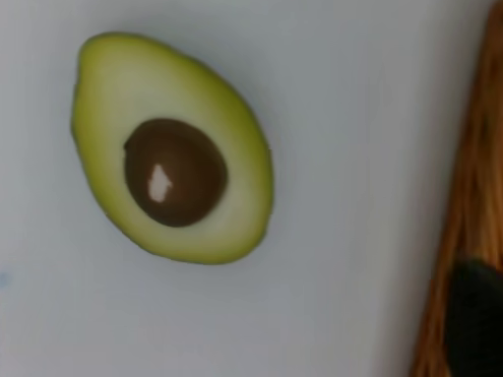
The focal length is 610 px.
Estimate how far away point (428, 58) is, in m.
0.28
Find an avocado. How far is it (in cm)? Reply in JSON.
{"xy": [173, 147], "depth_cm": 20.0}
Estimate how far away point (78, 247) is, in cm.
26.7
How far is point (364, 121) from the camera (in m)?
0.28
